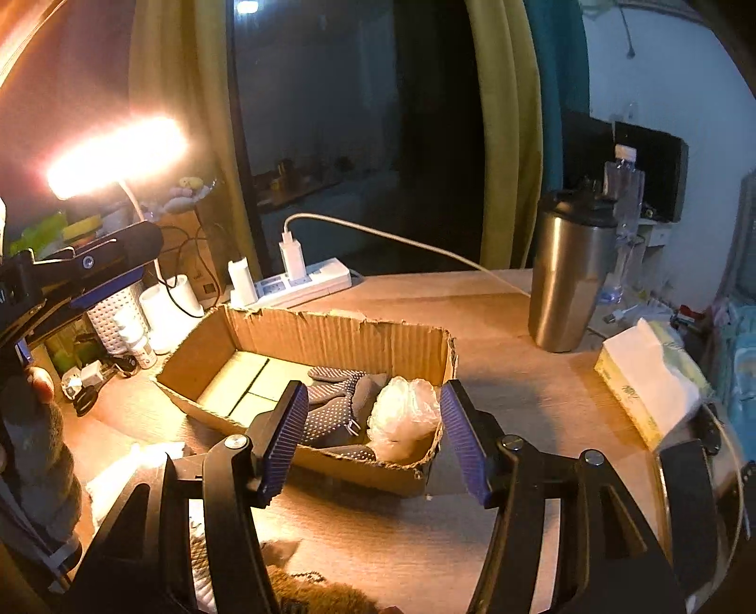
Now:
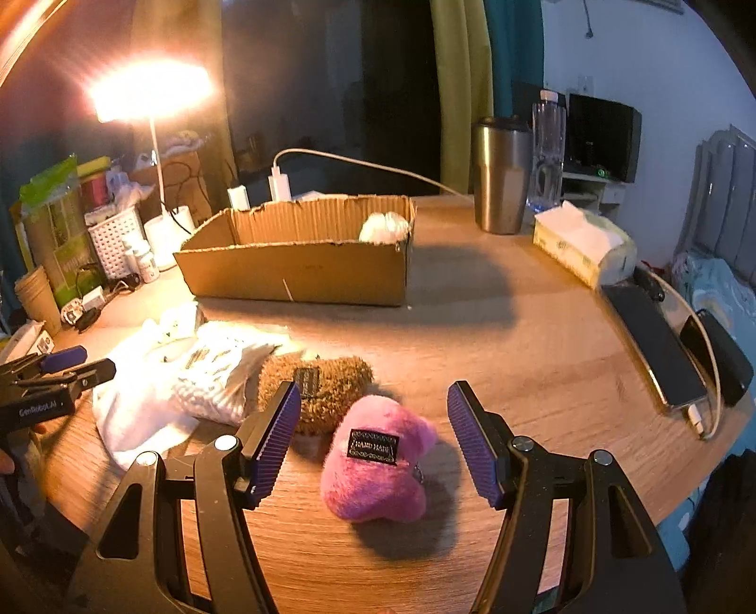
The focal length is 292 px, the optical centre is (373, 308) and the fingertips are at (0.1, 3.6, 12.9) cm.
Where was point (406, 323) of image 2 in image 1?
[421, 525]
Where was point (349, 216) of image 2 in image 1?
[367, 343]
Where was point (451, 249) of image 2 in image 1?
[495, 382]
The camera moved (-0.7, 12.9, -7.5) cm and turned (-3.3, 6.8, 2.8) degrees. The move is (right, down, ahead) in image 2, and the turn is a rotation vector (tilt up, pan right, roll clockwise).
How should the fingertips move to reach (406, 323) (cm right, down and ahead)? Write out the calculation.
In image 1: (421, 525)
Lens distortion: too large to triangulate
Estimated depth ≈ 24.9 cm
Right of the camera = (x - centre x) * depth / focal length = (406 - 373) * 24.9 / 292 = 2.8 cm
Down from the camera = (y - centre y) * depth / focal length = (323 - 308) * 24.9 / 292 = 1.3 cm
From the fingertips = (right, down, depth) - fingertips = (2.8, 1.3, 24.9) - (0.1, 3.6, 12.9) = (2.7, -2.3, 12.0) cm
Between the fingers? no
